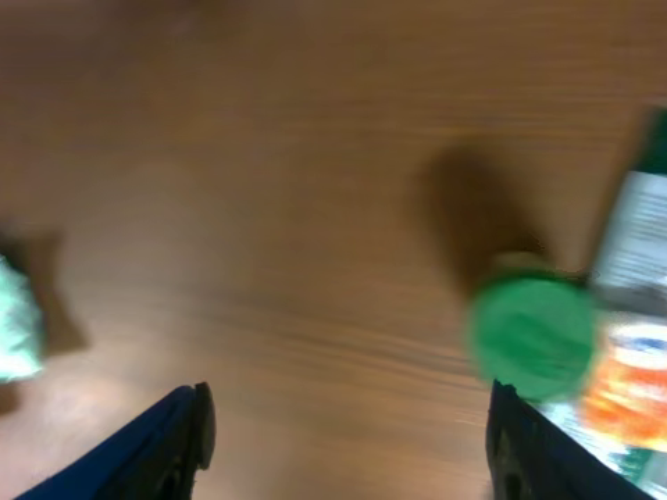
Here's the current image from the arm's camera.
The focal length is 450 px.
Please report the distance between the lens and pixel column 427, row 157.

30.8 centimetres

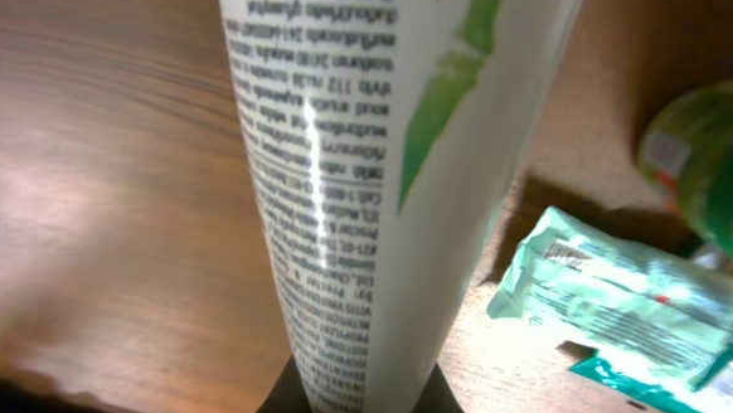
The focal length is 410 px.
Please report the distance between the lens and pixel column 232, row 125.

25.4 centimetres

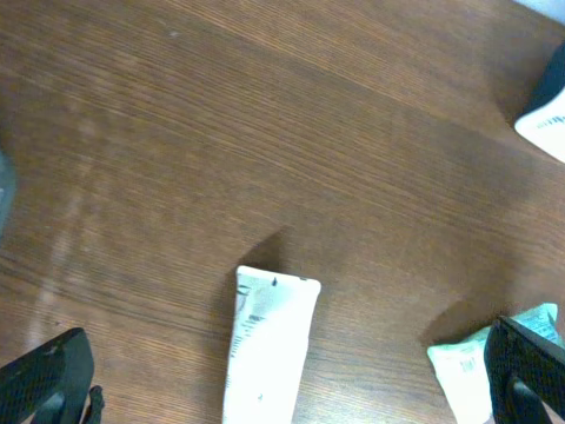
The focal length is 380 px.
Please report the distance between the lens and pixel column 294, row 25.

35.9 centimetres

